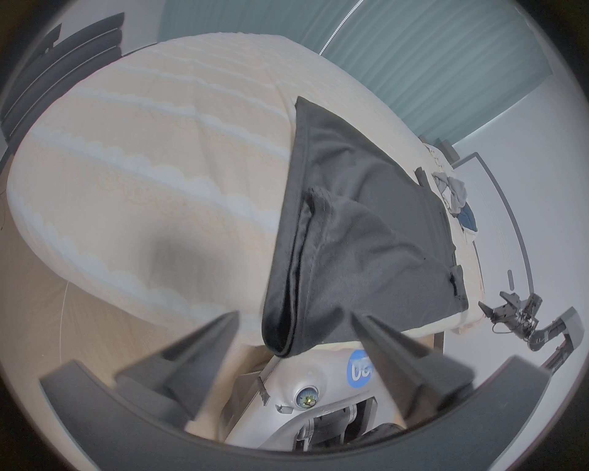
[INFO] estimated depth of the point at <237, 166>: 11.9cm.
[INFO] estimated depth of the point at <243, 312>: 9.3cm.
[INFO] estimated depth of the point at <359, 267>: 14.6cm.
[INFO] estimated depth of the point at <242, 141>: 13.1cm.
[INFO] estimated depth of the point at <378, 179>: 22.2cm.
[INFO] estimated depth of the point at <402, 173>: 29.8cm.
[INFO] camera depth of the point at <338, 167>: 17.7cm.
